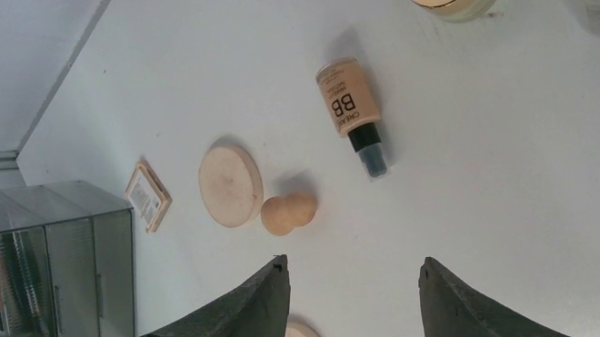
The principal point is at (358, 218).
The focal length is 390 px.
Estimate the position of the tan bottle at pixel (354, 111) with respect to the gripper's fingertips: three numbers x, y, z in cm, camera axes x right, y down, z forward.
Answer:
(-0.2, -9.8, 14.8)
